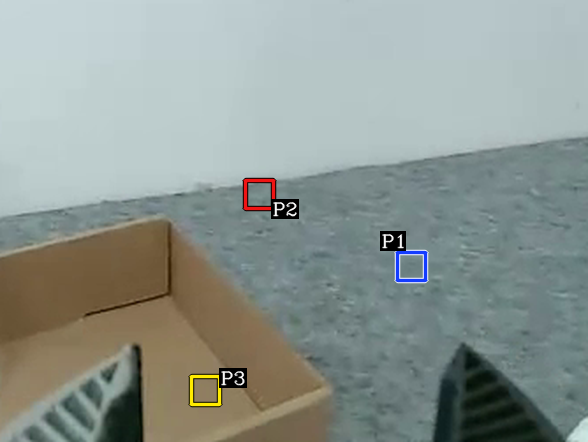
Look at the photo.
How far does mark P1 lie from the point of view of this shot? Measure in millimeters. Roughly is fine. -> 619
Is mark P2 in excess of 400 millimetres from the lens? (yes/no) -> yes
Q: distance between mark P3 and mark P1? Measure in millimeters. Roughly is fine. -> 217
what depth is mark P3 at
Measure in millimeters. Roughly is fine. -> 468
